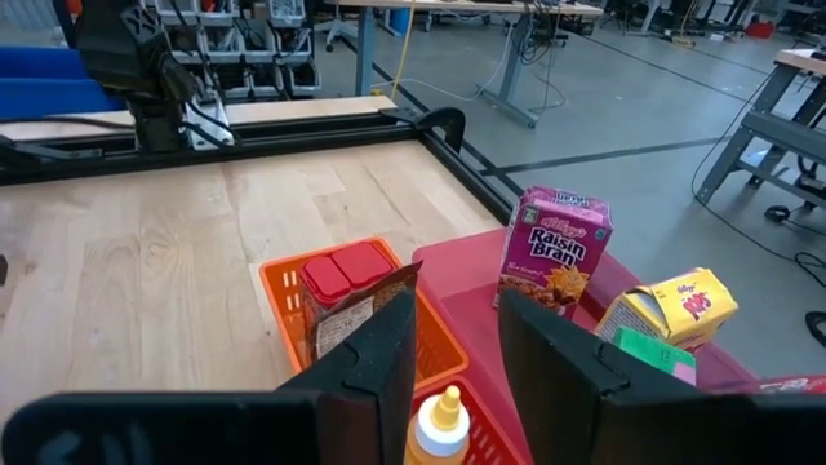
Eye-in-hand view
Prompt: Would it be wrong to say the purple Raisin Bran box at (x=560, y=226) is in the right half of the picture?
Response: no

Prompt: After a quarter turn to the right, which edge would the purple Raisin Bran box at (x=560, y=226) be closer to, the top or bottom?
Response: bottom

